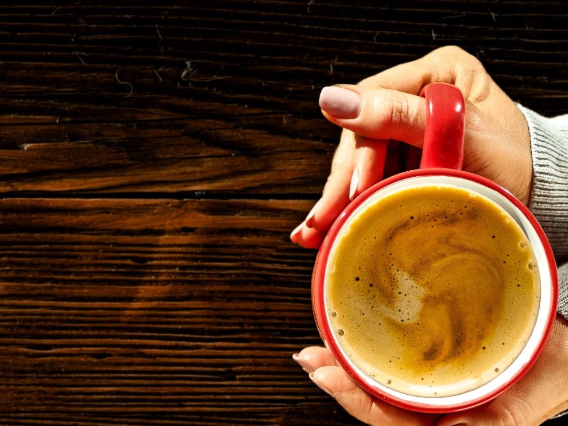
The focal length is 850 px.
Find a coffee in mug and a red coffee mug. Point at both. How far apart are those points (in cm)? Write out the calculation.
Coffee in mug: at (431, 290), depth: about 32.1 cm
Red coffee mug: at (450, 175), depth: about 30.4 cm
Offset across the image: about 4.2 cm
Depth offset = 32.1 - 30.4 = 1.7 cm
Total distance = sqrt(offset across the image^2 + depth offset^2) = sqrt(4.2^2 + 1.7^2) = 4.5 cm
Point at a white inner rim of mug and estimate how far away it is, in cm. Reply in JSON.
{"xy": [542, 287], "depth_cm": 31.0}
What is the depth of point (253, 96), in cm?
41.7
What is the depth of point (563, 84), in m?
0.42
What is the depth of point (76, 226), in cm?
42.3
